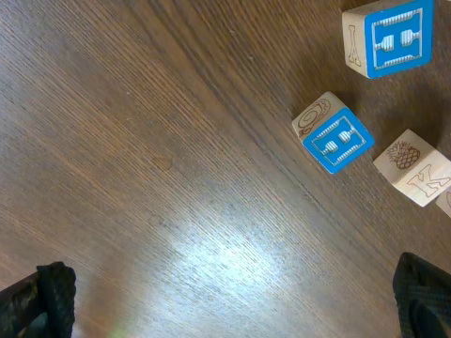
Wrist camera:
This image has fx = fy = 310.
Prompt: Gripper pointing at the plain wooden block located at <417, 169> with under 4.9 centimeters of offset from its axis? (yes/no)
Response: No.

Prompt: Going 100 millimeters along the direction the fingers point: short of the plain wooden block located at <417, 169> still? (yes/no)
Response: No.

